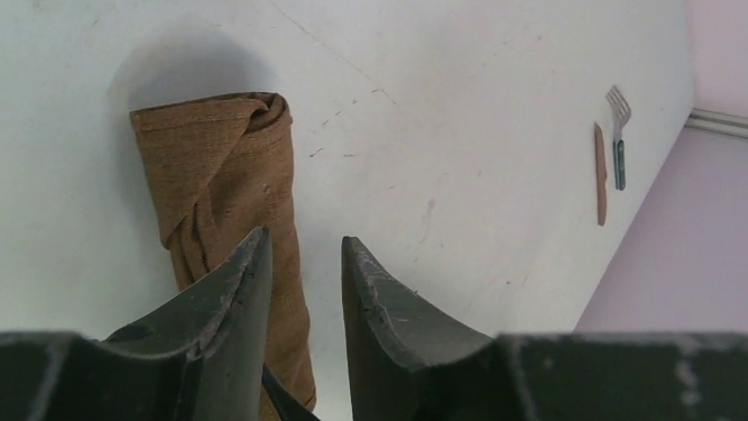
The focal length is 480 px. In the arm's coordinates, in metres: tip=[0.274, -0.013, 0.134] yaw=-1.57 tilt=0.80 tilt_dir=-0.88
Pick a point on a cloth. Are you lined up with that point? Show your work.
Cloth: pixel (215, 145)
Going straight down, the gripper lands at: (169, 159)
Gap right in the picture ≈ 0.021 m
Gap up in the picture ≈ 0.005 m
Picture right, in the arm's axes = (cos(yaw), sin(yaw)) = (cos(-1.57), sin(-1.57)) = (0.001, -1.000)
Picture up, in the arm's axes = (-sin(yaw), cos(yaw)) = (1.000, 0.001)
Move = gap right * picture right + gap up * picture up = 0.021 * (0.001, -1.000) + 0.005 * (1.000, 0.001) = (0.005, -0.021) m
Goal = tip + move = (0.274, -0.013) + (0.005, -0.021) = (0.279, -0.034) m
Distance to move = sqrt(0.005^2 + (-0.021)^2) = 0.022 m
Lined up (within 0.02 m)? 0.022 >= 0.02, so no
